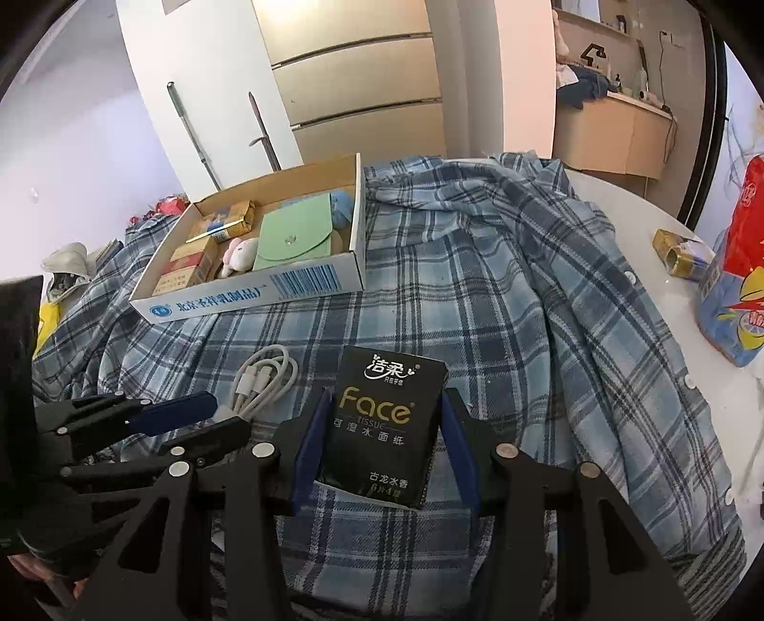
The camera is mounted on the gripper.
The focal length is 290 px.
Would a 3 centimeters slot accommodate the glossy black tissue pack widthwise? Yes or no?
No

